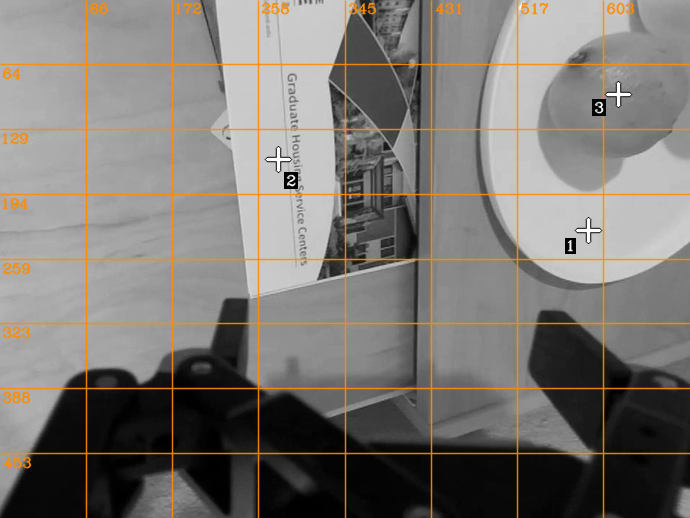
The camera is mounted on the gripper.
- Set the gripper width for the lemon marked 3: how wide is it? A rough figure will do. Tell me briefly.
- Just about 70 mm.
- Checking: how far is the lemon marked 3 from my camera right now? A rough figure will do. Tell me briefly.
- Maybe 291 mm.
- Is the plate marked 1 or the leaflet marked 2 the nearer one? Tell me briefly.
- the leaflet
